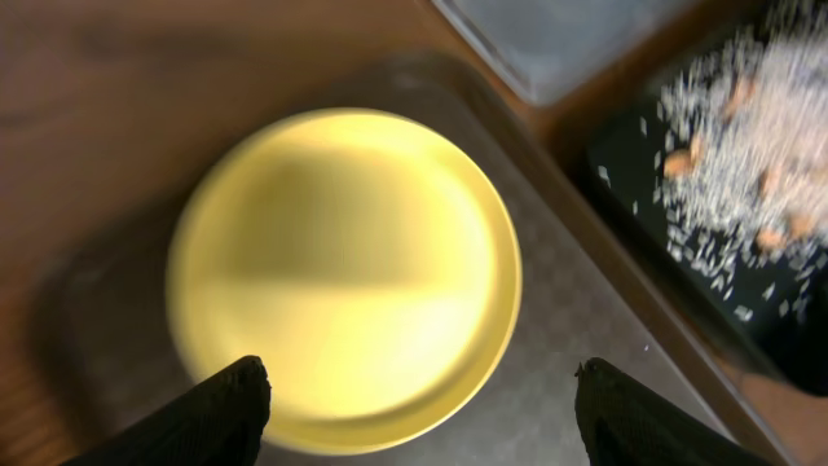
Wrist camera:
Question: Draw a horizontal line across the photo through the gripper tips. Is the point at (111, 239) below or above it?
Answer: above

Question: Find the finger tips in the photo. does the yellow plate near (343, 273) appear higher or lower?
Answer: higher

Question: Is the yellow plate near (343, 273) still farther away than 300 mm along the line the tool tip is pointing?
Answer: no

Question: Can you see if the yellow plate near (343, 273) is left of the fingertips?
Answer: yes

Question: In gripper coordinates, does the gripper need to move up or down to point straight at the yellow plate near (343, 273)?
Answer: down

